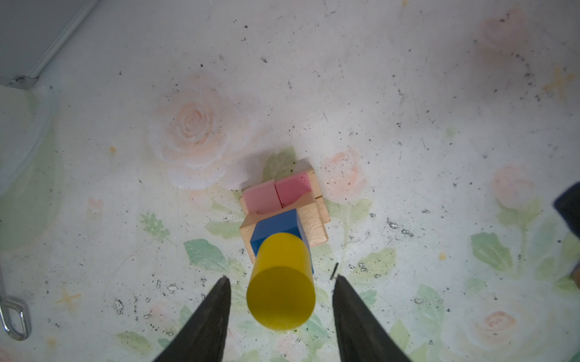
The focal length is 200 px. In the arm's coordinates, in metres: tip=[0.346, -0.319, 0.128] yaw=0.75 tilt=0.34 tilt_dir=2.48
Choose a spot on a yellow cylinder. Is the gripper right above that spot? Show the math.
Yellow cylinder: at (280, 298)
Where the gripper would land: (281, 291)
Offset right in the picture ≈ 0.000 m
Offset up in the picture ≈ 0.003 m
Picture right, in the arm's axes = (cos(yaw), sin(yaw)) = (cos(0.75), sin(0.75)) = (0.732, 0.682)
Picture up, in the arm's axes = (-sin(yaw), cos(yaw)) = (-0.682, 0.732)
Move = offset right · picture right + offset up · picture up = 0.000 · (0.732, 0.682) + 0.003 · (-0.682, 0.732) = (-0.002, 0.002) m
Target = tip + move = (0.346, -0.319) + (-0.002, 0.002) = (0.344, -0.317) m
Length of the move = √((-0.002)² + 0.002²) = 0.003 m
Lined up (within 0.02 m)? 0.003 < 0.02, so yes
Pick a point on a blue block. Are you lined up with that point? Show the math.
Blue block: at (276, 227)
Where the gripper would land: (281, 291)
Offset right in the picture ≈ -0.004 m
Offset up in the picture ≈ 0.018 m
Picture right, in the arm's axes = (cos(yaw), sin(yaw)) = (cos(0.75), sin(0.75)) = (0.732, 0.682)
Picture up, in the arm's axes = (-sin(yaw), cos(yaw)) = (-0.682, 0.732)
Move = offset right · picture right + offset up · picture up = -0.004 · (0.732, 0.682) + 0.018 · (-0.682, 0.732) = (-0.015, 0.010) m
Target = tip + move = (0.346, -0.319) + (-0.015, 0.010) = (0.331, -0.309) m
Length of the move = √((-0.015)² + 0.010²) = 0.018 m
Lined up (within 0.02 m)? 0.018 < 0.02, so yes
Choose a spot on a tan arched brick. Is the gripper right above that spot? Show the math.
Tan arched brick: at (315, 225)
Where the gripper would land: (281, 291)
Offset right in the picture ≈ 0.021 m
Offset up in the picture ≈ 0.011 m
Picture right, in the arm's axes = (cos(yaw), sin(yaw)) = (cos(0.75), sin(0.75)) = (0.732, 0.682)
Picture up, in the arm's axes = (-sin(yaw), cos(yaw)) = (-0.682, 0.732)
Move = offset right · picture right + offset up · picture up = 0.021 · (0.732, 0.682) + 0.011 · (-0.682, 0.732) = (0.008, 0.022) m
Target = tip + move = (0.346, -0.319) + (0.008, 0.022) = (0.354, -0.297) m
Length of the move = √(0.008² + 0.022²) = 0.023 m
Lined up (within 0.02 m)? 0.023 ≥ 0.02, so no
